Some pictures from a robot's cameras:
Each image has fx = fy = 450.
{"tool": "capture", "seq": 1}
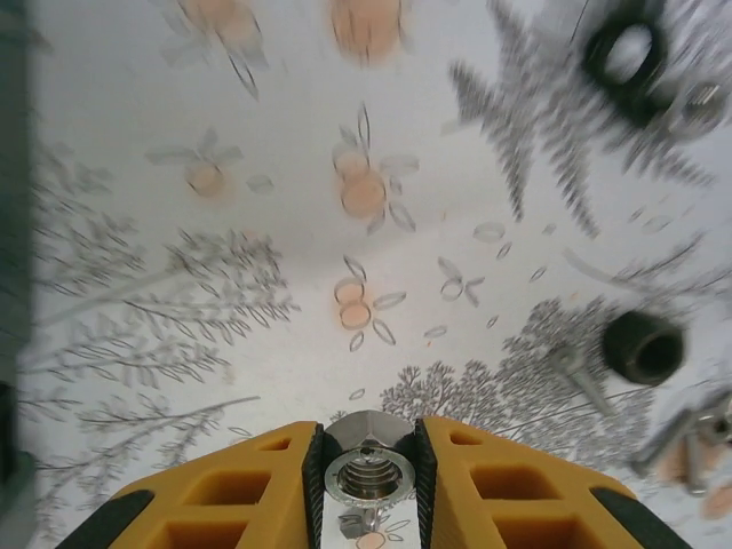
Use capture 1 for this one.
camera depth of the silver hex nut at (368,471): 0.095 metres
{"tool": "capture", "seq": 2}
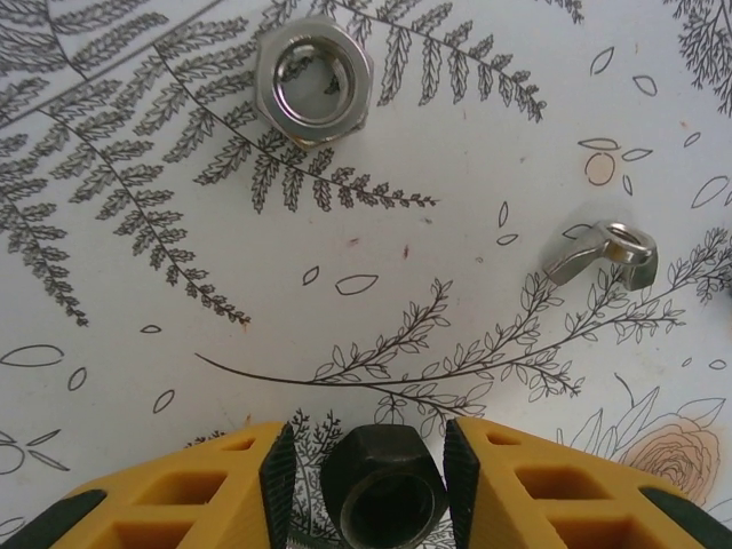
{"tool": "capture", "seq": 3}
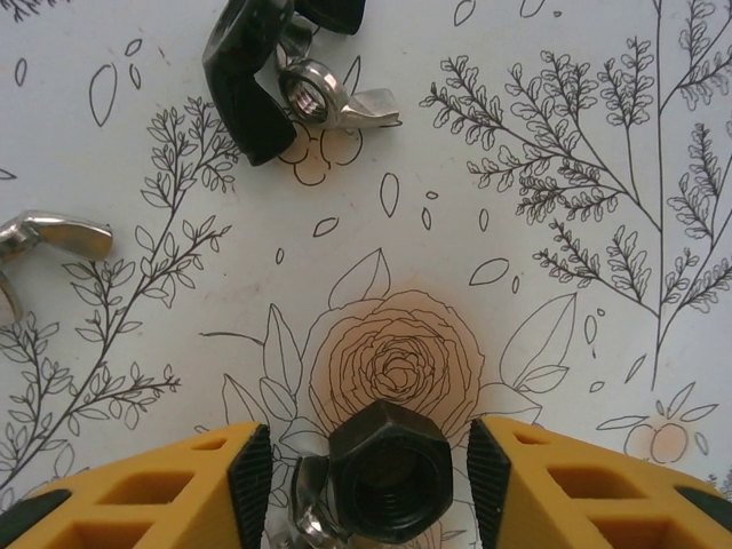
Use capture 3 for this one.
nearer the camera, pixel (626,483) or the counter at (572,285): pixel (626,483)
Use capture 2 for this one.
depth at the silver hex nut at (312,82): 0.079 metres
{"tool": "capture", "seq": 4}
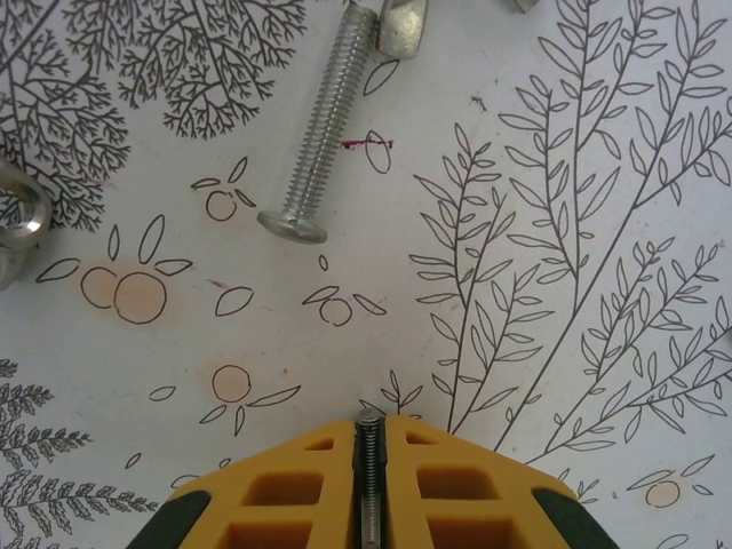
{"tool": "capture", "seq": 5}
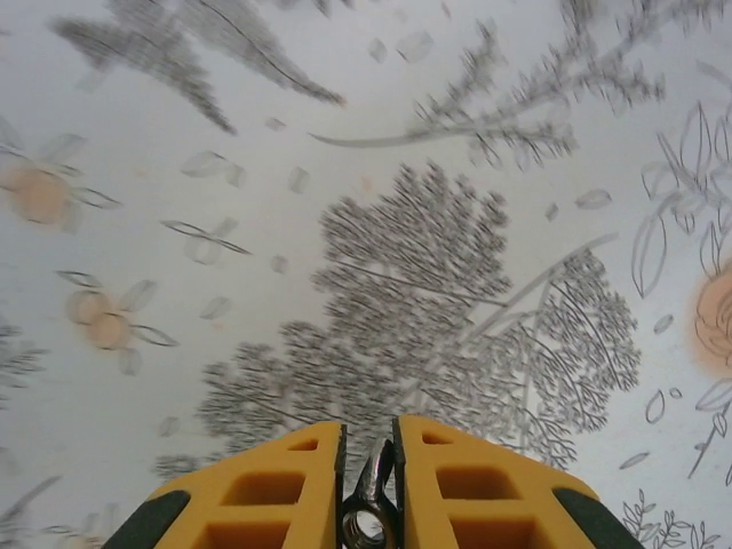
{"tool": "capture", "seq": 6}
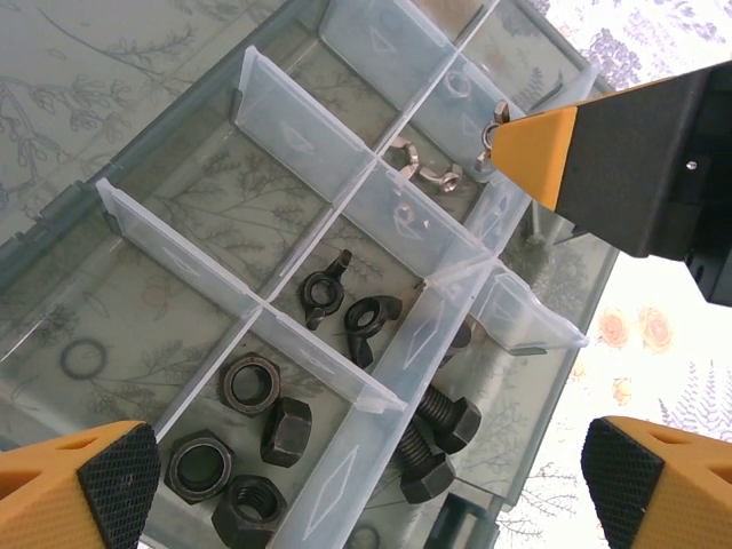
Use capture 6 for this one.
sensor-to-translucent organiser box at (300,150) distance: 0.202 metres
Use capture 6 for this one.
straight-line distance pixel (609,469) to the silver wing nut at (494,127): 0.150 metres
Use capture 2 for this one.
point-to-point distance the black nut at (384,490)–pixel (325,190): 0.065 metres
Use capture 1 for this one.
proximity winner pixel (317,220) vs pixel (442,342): pixel (317,220)
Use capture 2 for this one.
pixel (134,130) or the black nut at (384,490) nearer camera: pixel (134,130)
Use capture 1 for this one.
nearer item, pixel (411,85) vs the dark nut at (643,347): pixel (411,85)
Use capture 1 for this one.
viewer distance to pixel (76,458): 0.139 metres
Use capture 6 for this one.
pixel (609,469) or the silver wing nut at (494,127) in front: pixel (609,469)
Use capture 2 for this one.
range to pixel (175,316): 0.084 metres
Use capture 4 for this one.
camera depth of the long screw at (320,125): 0.077 metres
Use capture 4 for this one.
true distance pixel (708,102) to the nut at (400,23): 0.054 metres
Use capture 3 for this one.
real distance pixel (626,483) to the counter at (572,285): 0.048 metres
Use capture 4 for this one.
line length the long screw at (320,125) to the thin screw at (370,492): 0.070 metres
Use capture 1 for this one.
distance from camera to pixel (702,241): 0.154 metres
